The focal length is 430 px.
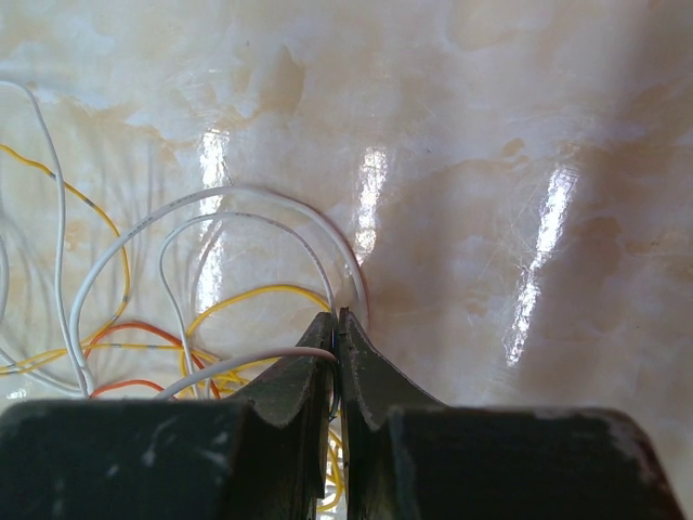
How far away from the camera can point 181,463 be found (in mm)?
31

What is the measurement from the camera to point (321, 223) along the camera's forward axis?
152 millimetres

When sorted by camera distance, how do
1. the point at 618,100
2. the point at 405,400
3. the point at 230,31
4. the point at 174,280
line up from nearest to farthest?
the point at 405,400, the point at 618,100, the point at 230,31, the point at 174,280

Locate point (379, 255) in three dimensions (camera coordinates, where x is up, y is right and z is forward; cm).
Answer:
(0.3, 1.2, 15.0)

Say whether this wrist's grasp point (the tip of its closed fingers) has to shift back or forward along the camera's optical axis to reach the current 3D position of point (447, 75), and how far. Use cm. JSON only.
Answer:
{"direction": "back", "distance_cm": 1.8}

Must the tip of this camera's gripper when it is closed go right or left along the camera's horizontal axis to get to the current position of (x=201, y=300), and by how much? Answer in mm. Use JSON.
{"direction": "left", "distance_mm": 55}

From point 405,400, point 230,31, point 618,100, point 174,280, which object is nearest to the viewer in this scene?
point 405,400

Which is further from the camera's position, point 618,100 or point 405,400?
point 618,100

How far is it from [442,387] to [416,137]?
0.295 ft

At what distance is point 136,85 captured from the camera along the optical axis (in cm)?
15.6

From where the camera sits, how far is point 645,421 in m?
0.143

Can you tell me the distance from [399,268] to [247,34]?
0.311ft

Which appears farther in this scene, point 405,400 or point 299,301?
point 299,301

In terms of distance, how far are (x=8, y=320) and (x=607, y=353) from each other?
10.09 inches

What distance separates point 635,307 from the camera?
135 millimetres

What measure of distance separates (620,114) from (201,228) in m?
0.146

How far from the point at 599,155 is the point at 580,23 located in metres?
0.038

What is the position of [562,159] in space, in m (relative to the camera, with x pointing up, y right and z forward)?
(0.032, 0.066, 0.129)

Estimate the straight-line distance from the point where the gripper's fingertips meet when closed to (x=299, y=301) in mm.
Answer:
20

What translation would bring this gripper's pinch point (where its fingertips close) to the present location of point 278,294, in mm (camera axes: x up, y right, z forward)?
(8, -22, 14)

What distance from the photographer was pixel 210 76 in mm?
149

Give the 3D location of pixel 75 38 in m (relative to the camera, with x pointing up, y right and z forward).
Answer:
(0.084, -0.102, 0.157)

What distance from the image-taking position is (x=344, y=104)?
0.460 feet

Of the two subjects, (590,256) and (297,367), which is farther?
(590,256)

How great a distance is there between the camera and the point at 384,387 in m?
0.084

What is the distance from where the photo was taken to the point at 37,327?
0.647 ft

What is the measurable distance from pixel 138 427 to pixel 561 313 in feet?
0.457
